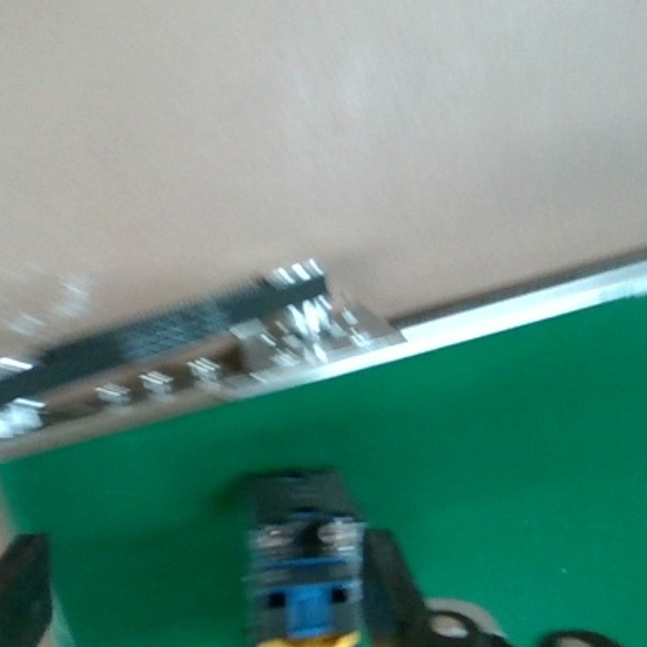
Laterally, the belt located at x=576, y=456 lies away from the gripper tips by 115 mm to the right.
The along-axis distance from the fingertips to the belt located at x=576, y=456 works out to 41 mm.
